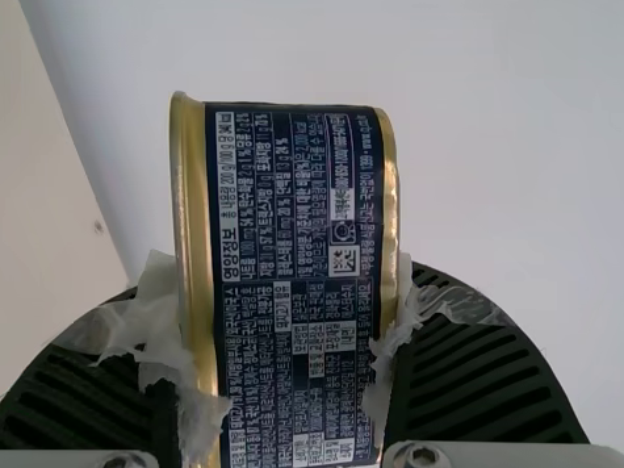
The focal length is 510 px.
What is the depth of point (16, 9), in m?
0.459
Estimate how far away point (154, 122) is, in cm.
60.0
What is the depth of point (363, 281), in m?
0.107
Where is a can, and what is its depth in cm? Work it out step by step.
Position in the image: (287, 188)
Edge pixels: (181, 293), (396, 283)
Apparent size = √((396 - 181)² + (293 - 283)²) = 215 px
Real size ≈ 4.4 cm
Distance from the camera = focal length × real size / apparent size = 510 × 4.4 / 215 = 10.4 cm
